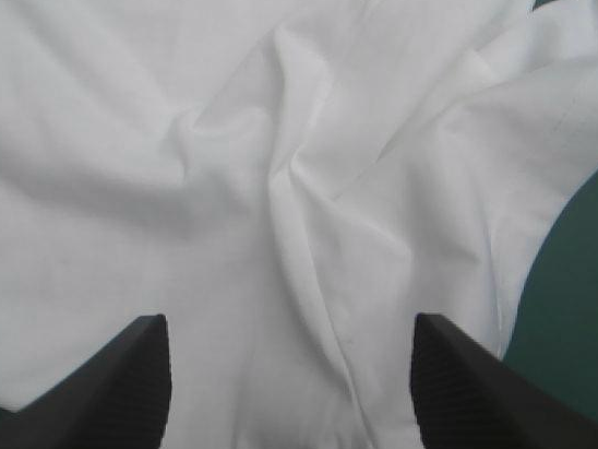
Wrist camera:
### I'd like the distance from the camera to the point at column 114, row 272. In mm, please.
It's about 234 millimeters away.

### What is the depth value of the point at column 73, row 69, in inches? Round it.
Close to 9 inches.

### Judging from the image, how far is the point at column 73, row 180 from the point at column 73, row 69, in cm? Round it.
About 5 centimeters, straight-line.

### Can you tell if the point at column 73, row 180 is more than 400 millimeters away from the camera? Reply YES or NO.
NO

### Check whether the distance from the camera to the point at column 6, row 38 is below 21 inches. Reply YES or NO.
YES

